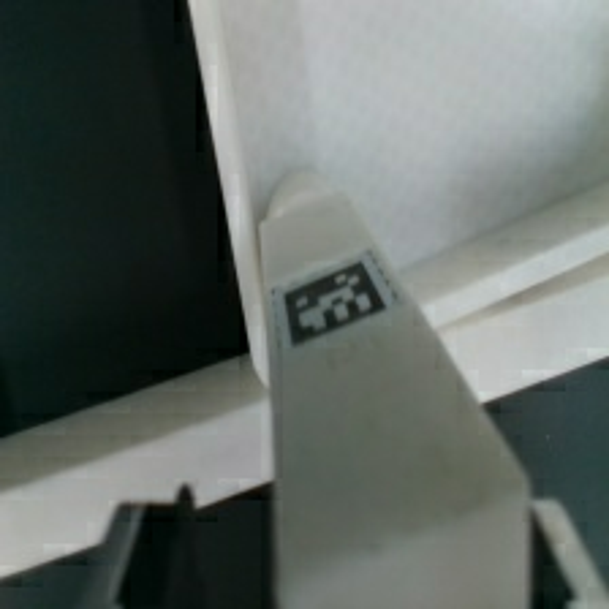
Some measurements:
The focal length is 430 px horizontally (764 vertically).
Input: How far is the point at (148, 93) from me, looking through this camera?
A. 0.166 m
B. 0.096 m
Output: A
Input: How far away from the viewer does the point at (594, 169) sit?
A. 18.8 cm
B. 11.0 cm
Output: A
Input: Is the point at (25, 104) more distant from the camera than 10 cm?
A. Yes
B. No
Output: A
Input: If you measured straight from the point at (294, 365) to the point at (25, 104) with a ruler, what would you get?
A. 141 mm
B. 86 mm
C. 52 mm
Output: A
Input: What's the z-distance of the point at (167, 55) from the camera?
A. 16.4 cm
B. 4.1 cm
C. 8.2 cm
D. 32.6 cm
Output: A
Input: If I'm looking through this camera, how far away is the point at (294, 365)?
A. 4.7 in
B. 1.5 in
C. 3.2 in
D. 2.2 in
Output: C
